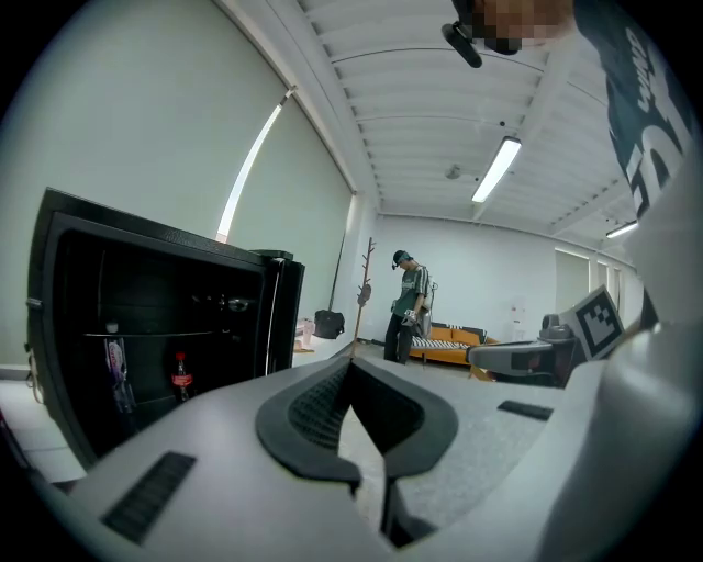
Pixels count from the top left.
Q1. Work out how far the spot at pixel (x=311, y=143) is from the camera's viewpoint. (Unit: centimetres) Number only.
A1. 136.9

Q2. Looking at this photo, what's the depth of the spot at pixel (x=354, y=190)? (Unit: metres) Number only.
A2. 2.530

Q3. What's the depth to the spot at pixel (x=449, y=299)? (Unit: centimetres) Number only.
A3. 292.4

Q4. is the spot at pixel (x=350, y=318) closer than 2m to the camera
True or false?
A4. False.

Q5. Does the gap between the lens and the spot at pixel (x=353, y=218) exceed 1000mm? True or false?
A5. True.

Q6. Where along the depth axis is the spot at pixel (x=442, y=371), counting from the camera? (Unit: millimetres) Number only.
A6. 2140

